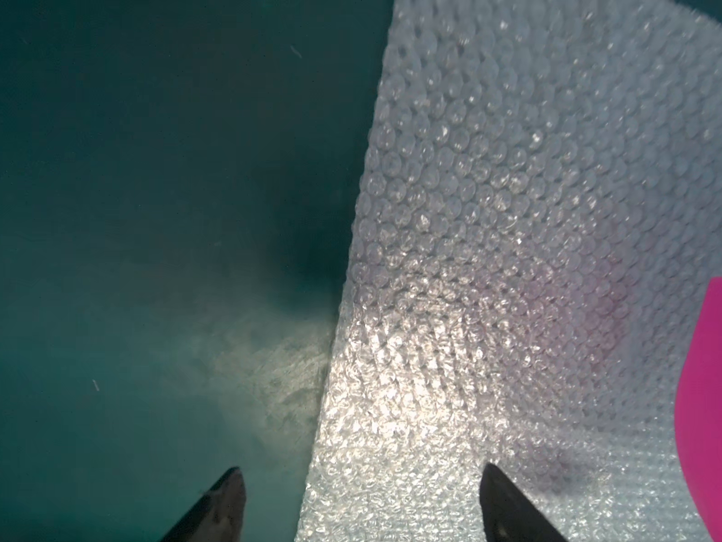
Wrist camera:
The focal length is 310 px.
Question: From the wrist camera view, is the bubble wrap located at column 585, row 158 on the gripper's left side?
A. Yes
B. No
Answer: B

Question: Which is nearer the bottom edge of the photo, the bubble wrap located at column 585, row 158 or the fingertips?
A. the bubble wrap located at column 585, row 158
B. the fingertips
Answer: B

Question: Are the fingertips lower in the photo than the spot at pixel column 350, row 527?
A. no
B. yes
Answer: A

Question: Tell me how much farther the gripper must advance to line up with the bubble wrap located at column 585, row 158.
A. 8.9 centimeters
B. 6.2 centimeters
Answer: A

